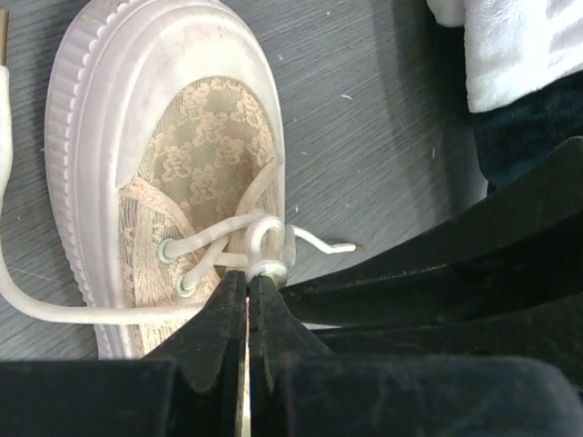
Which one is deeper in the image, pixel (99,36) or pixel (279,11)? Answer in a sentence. Of pixel (279,11) and pixel (99,36), the one farther from the camera is pixel (279,11).
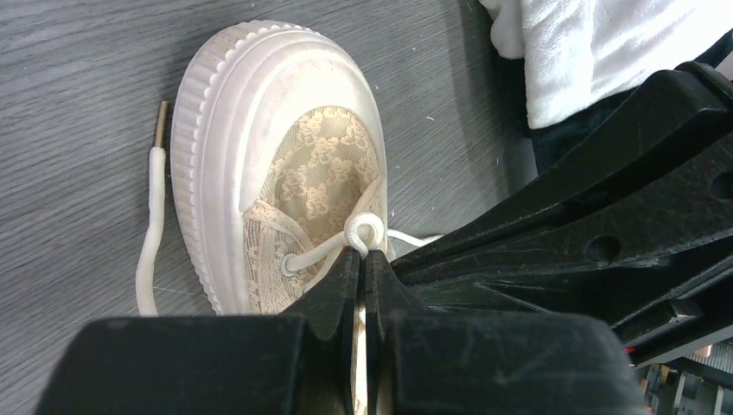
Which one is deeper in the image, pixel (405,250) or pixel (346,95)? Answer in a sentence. Of pixel (346,95) and pixel (405,250), the one farther from the camera is pixel (405,250).
